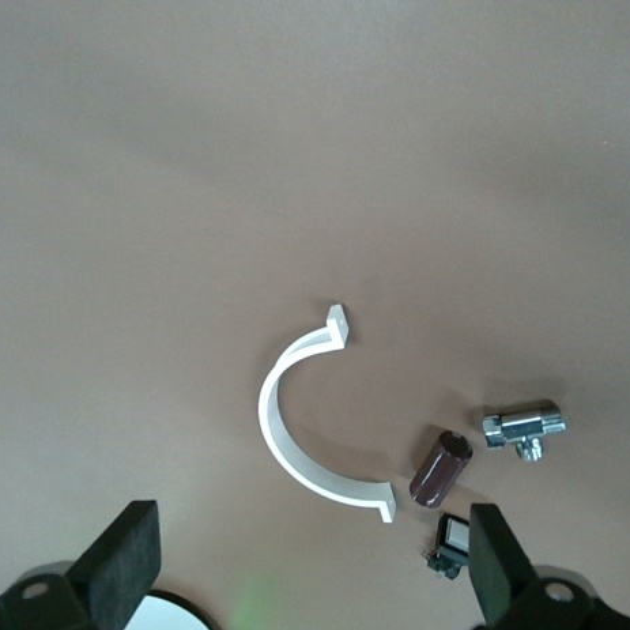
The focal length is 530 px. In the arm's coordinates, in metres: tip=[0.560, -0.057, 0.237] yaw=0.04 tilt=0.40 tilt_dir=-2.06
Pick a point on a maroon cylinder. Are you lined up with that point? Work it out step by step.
Maroon cylinder: pixel (449, 455)
Going straight down, the gripper lands at: (401, 279)
Gap right in the image ~ 0.043 m
Gap up in the image ~ -0.134 m
Image right, in the arm's axes = (cos(yaw), sin(yaw)) = (cos(0.04), sin(0.04)) = (0.999, 0.040)
Image up, in the arm's axes = (-sin(yaw), cos(yaw)) = (-0.040, 0.999)
Move = gap right * image right + gap up * image up = 0.043 * (0.999, 0.040) + (-0.134) * (-0.040, 0.999) = (0.048, -0.132) m
Target = tip + move = (0.560, -0.057) + (0.048, -0.132) = (0.608, -0.189) m
Length of the move = sqrt(0.048**2 + (-0.132)**2) = 0.140 m
Lined up (within 0.02 m)? 0.140 >= 0.02, so no
